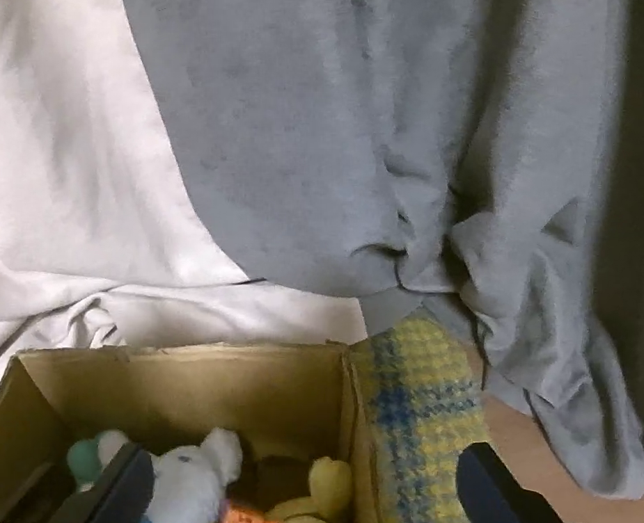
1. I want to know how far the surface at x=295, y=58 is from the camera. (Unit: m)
0.247 m.
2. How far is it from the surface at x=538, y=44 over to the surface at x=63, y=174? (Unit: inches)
13.4 in.
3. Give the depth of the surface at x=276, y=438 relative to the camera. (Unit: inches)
11.6 in.
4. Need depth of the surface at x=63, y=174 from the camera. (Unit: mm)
292 mm.
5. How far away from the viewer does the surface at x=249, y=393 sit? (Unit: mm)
264 mm.
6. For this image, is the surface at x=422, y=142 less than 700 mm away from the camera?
Yes.
